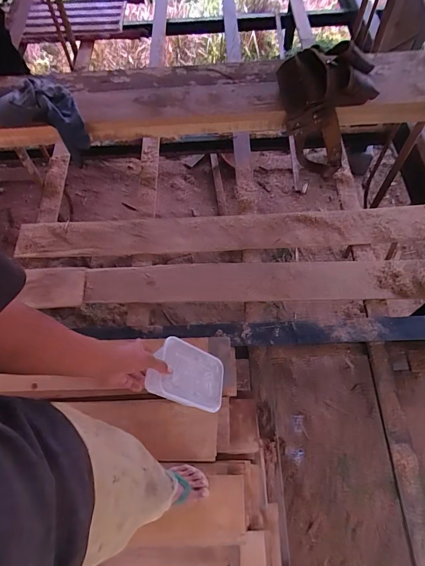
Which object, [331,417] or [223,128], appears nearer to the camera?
[223,128]

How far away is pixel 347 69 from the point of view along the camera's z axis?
1.06 metres

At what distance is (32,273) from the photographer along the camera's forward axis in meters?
1.58

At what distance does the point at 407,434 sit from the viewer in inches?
56.31

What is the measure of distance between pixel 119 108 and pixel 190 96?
24.4cm

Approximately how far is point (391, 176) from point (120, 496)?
238.6cm

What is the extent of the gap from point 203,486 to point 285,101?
1291 mm

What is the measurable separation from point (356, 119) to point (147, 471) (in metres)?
1.21

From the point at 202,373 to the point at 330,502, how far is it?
6.000ft

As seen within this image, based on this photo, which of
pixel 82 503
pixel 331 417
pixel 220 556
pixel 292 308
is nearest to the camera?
pixel 82 503

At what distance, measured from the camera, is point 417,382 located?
2.43m

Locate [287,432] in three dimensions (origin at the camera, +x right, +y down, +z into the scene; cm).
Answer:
(47.6, 94.8, 223.4)

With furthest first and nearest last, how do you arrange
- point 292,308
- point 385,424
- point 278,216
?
point 292,308, point 278,216, point 385,424

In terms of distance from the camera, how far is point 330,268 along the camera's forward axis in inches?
61.50

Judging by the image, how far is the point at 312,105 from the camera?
110.7 centimetres

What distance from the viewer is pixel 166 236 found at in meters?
1.73

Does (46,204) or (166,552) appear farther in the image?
(46,204)

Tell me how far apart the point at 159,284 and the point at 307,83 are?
38.29 inches

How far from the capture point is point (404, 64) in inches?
52.72

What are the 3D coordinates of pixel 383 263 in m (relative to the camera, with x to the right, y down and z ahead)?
(0.778, -0.089, 1.603)

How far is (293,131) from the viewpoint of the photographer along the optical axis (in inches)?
46.74

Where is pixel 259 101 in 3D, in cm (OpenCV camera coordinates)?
(15.5, -59.9, 116.4)

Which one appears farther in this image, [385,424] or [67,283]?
[67,283]
